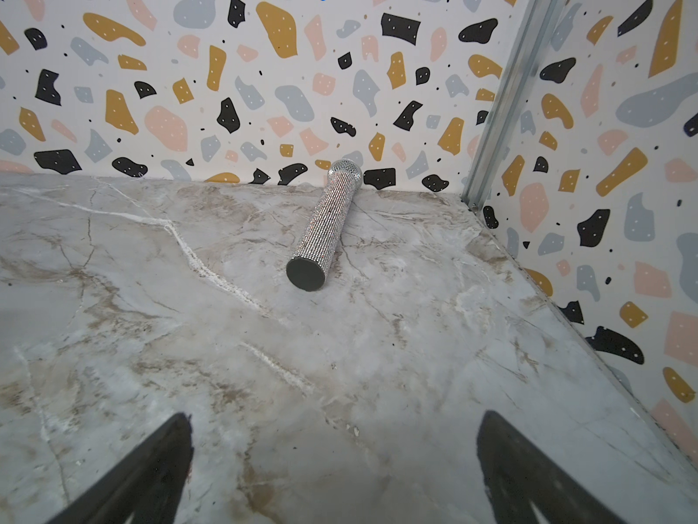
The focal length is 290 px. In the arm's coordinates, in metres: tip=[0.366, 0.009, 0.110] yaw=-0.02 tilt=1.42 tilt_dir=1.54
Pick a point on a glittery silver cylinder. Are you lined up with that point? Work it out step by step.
Glittery silver cylinder: at (308, 266)
Going straight down, the gripper lands: below the image
Offset right in the image ≈ -0.017 m
Offset up in the image ≈ 0.165 m
Image right, in the arm's axes = (cos(yaw), sin(yaw)) = (cos(-0.02), sin(-0.02)) = (1.000, -0.020)
Image up, in the arm's axes = (-sin(yaw), cos(yaw)) = (0.020, 1.000)
Move = offset right × image right + offset up × image up = -0.017 × (1.000, -0.020) + 0.165 × (0.020, 1.000) = (-0.014, 0.165) m
Goal = tip + move = (0.366, 0.009) + (-0.014, 0.165) = (0.352, 0.174) m
Distance to move = √((-0.014)² + 0.165²) = 0.166 m
Lined up (within 0.02 m)? 0.166 ≥ 0.02, so no
